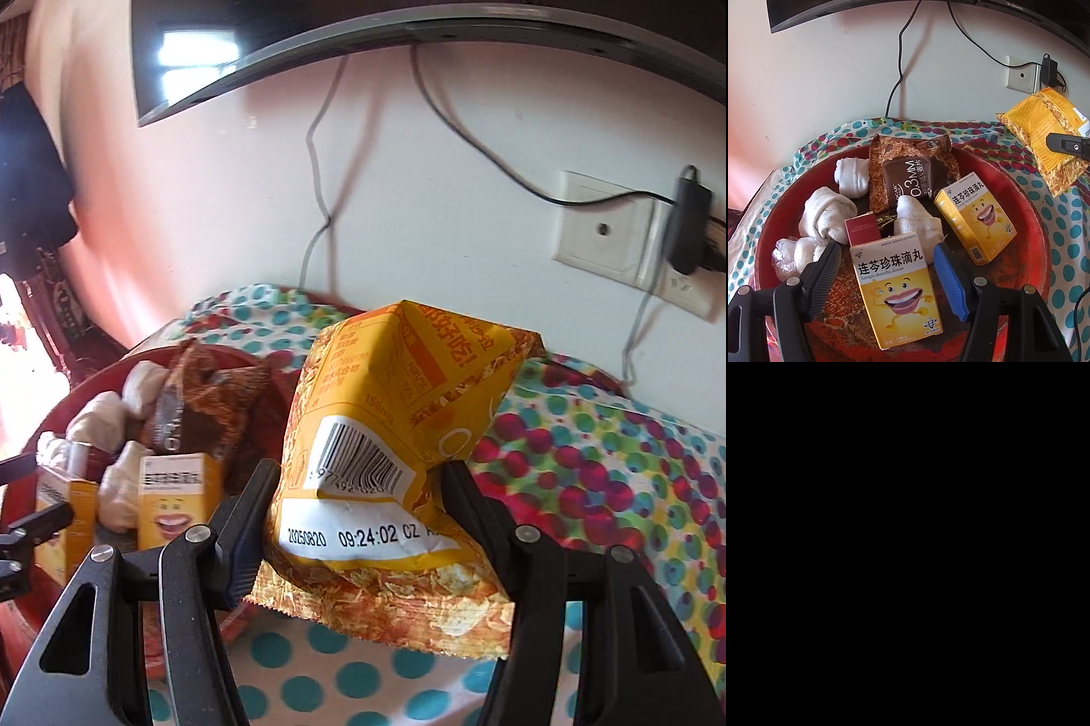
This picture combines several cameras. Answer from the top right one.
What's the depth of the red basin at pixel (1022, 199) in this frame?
~8 in
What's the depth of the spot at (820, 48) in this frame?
~13 in
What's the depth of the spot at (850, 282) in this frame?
~6 in
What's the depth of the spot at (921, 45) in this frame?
~13 in
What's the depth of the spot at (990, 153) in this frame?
~13 in
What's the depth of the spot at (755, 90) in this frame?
~14 in
